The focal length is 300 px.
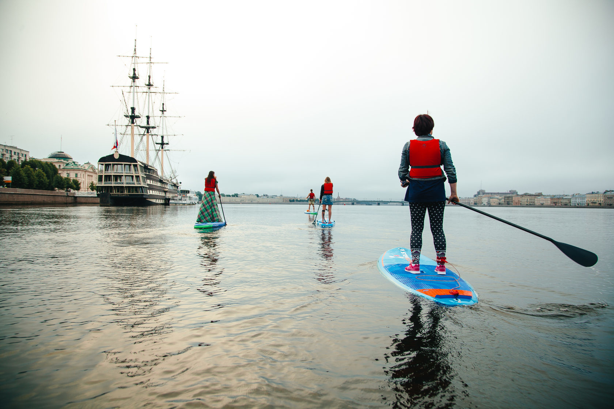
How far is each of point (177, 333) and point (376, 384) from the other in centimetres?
200

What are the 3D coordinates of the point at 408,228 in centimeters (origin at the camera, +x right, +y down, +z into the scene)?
(590, 142, 1767)

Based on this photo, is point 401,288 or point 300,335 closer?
point 300,335

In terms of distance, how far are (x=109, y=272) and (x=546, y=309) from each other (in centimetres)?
711

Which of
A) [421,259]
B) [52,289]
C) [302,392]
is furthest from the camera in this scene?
[421,259]

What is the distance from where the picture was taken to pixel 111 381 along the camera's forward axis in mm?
2252

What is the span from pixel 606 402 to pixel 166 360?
3.26 m

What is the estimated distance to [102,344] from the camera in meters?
2.83

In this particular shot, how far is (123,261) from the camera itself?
682 centimetres

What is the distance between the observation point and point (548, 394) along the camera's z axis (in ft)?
7.11

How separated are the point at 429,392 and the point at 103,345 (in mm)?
2815

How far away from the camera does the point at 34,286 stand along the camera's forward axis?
4.71 meters

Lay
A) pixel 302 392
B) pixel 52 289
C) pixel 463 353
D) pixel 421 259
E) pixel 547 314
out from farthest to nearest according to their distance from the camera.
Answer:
1. pixel 421 259
2. pixel 52 289
3. pixel 547 314
4. pixel 463 353
5. pixel 302 392

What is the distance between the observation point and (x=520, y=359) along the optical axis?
264cm

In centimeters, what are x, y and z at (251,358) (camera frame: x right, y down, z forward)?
(-47, 132, 261)

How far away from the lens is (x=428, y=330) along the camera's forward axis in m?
3.22

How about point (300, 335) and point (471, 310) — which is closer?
point (300, 335)

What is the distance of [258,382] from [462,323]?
241 cm

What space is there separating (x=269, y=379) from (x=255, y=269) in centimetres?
403

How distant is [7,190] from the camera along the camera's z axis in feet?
151

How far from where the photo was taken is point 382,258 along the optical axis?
6688mm

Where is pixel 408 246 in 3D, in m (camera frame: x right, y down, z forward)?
(3.38, 1.41, 10.20)
